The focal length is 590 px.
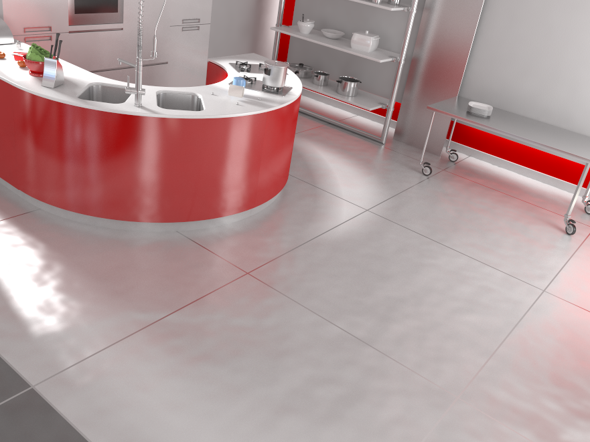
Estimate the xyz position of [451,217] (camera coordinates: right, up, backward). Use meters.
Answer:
(1.35, 0.03, -5.11)

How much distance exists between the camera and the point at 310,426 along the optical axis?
111 inches

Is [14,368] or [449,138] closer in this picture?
[14,368]

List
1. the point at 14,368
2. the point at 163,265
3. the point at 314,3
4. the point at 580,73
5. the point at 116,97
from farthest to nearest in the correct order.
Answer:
the point at 314,3 → the point at 580,73 → the point at 116,97 → the point at 163,265 → the point at 14,368

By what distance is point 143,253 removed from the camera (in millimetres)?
3908

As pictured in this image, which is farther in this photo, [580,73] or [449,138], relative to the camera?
[449,138]

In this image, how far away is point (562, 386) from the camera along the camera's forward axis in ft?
11.0

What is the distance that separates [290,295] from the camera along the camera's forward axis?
374cm

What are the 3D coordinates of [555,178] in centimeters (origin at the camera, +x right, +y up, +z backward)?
(267, 43, -611)

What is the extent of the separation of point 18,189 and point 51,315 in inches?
55.0

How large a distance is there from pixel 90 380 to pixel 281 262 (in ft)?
5.15

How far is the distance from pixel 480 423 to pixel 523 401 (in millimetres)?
351

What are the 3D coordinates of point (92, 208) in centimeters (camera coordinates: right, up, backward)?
(-137, 9, -402)

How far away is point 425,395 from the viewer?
10.3 ft

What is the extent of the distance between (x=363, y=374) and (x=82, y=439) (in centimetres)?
144

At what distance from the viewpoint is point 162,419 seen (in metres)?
2.73

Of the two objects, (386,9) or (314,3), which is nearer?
(386,9)

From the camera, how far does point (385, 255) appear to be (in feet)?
14.3

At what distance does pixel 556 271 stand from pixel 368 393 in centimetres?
224

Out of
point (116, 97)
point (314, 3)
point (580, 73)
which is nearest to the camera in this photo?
point (116, 97)

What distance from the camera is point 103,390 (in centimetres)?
283

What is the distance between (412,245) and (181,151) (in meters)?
1.89

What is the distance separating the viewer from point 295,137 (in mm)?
6308
